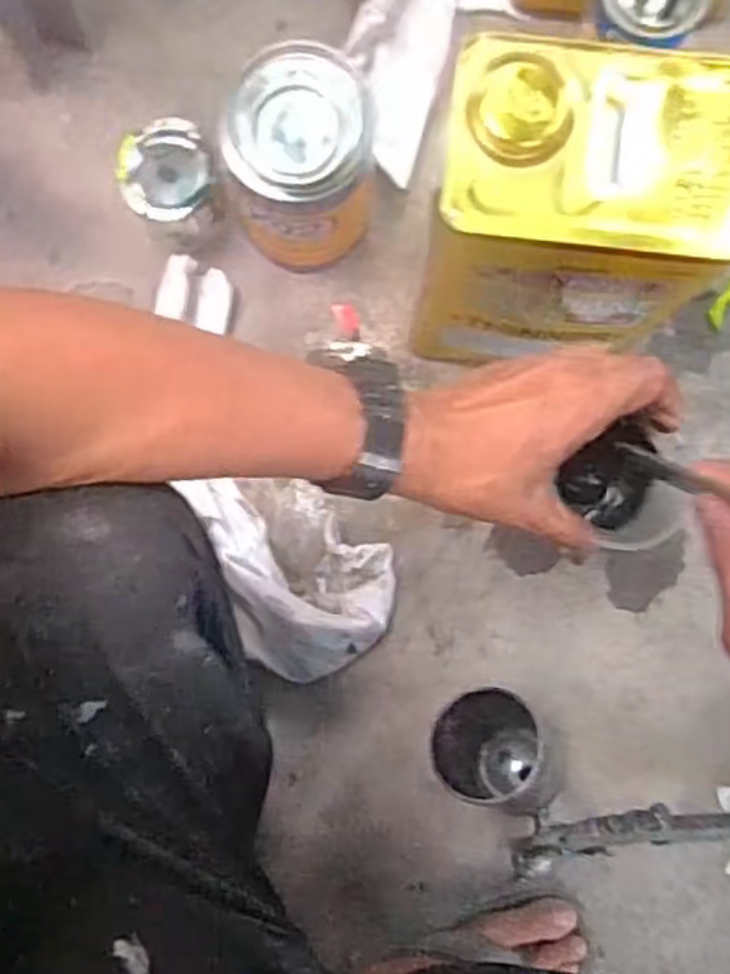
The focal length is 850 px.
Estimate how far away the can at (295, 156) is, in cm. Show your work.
Edge pixels: (295, 41), (295, 272)
Physical size ≈ 17.1 cm
Size in the image = 272 - 41 = 231 px
Depth = focal length * physical size / size in the image = 850 * 17.1 / 231 = 62.9 cm
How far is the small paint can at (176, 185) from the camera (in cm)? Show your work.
Edge pixels: (170, 117), (170, 247)
Physical size ≈ 10.2 cm
Size in the image = 247 - 117 = 130 px
Depth = focal length * physical size / size in the image = 850 * 10.2 / 130 = 66.7 cm
